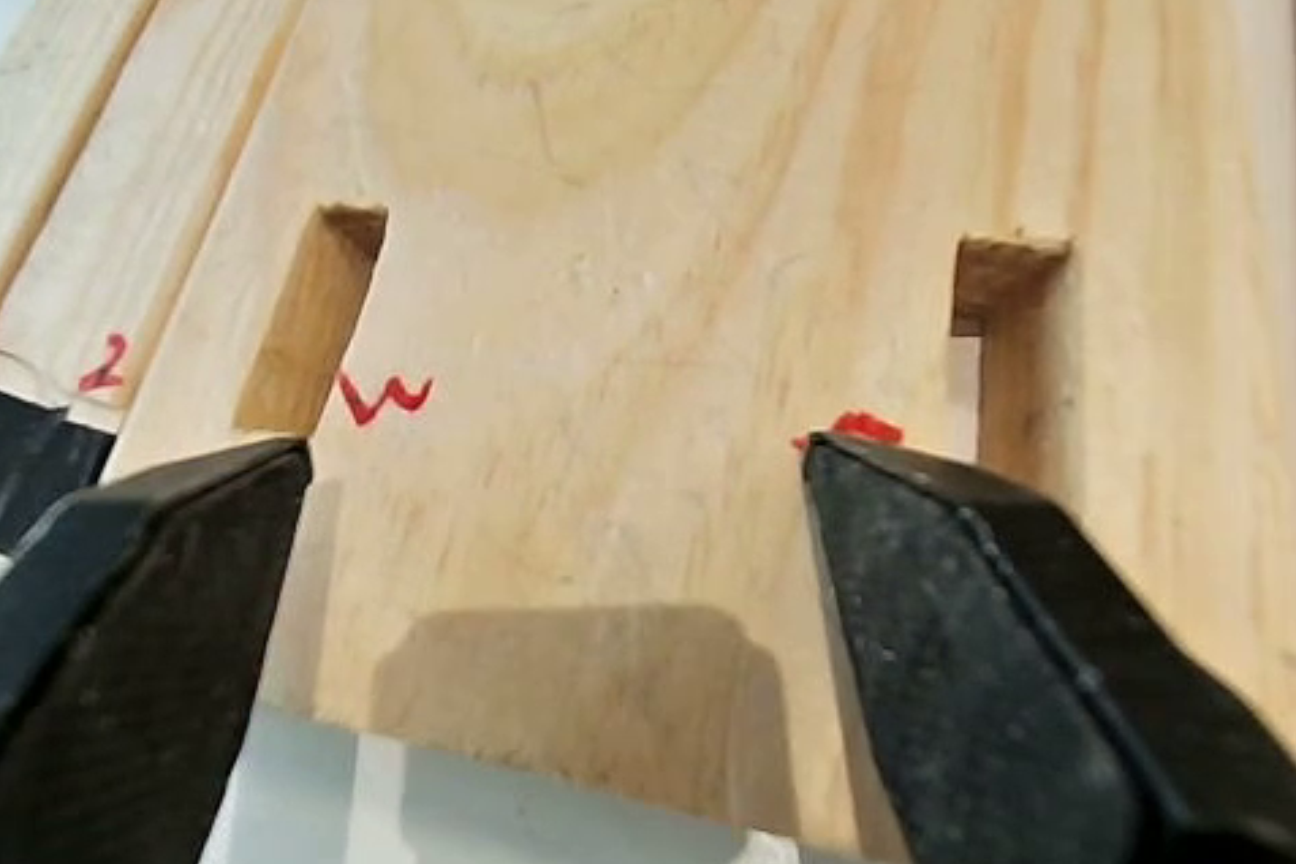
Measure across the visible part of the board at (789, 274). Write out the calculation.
Actual size ≈ 15.4 cm
Edge pixels: (173, 314), (1266, 244)
Size in the image = √((1266 - 173)² + (314 - 244)²) = 1095 px
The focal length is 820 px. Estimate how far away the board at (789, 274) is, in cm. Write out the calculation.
Distance = focal length · actual size / size in the image = 820 · 15.4 / 1095 = 11.5 cm
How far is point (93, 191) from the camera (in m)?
0.156
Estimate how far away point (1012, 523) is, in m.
0.067
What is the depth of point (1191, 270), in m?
0.100
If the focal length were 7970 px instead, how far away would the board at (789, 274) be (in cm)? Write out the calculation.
Distance = focal length · actual size / size in the image = 7970 · 15.4 / 1095 = 112.1 cm
